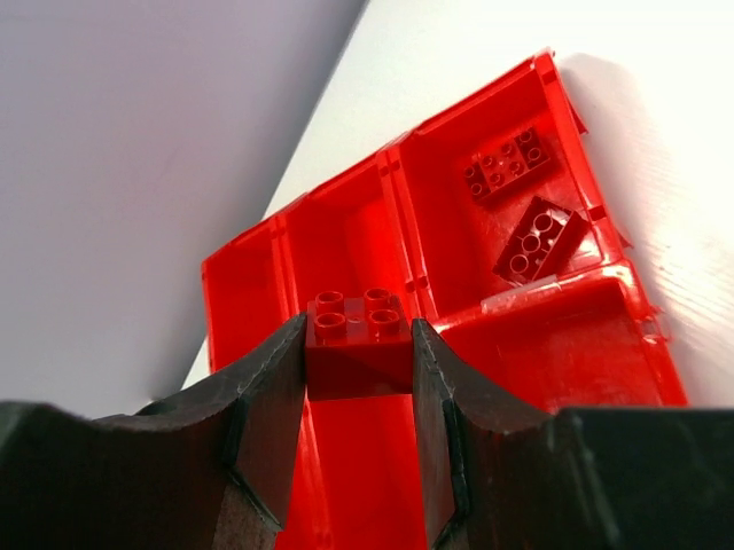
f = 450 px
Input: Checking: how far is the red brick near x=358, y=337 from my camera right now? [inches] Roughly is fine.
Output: Around 5 in.
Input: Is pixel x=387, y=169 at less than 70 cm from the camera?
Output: Yes
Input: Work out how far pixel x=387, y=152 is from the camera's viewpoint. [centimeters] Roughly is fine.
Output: Estimated at 33 cm.
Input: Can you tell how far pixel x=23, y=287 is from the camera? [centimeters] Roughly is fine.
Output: Looks like 44 cm.
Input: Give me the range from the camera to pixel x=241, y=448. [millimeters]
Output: It's roughly 77 mm from the lens.
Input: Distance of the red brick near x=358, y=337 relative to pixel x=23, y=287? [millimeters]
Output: Roughly 465 mm.
